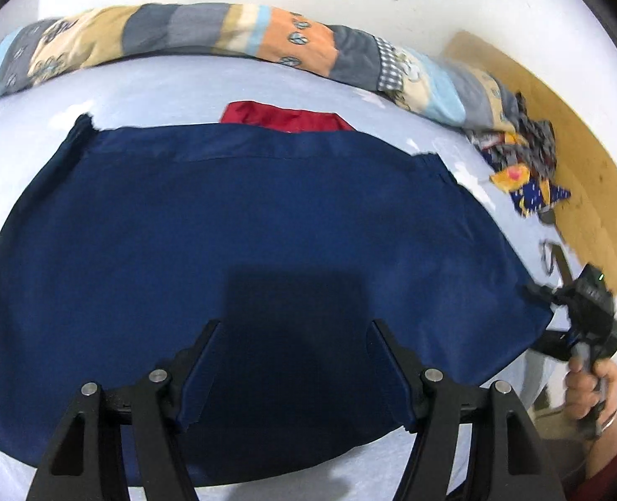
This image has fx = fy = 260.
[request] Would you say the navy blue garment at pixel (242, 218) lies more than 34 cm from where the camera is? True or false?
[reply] False
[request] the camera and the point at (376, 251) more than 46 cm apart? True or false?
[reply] False
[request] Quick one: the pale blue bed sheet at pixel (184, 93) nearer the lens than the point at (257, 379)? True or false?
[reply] False
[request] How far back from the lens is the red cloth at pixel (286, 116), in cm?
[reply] 28.9
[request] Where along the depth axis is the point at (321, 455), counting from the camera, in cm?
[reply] 12.0
